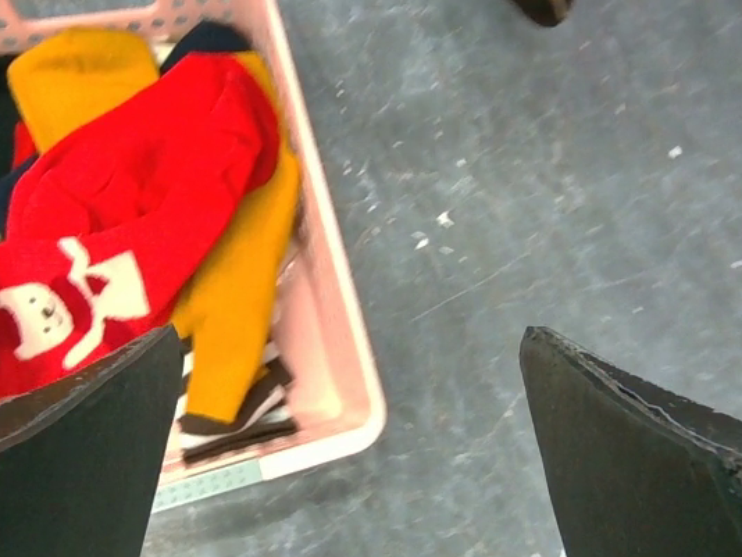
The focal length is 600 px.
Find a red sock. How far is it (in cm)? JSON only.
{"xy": [136, 186], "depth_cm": 33.6}
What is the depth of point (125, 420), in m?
0.113
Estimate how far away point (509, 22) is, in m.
0.475
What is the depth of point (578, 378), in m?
0.113
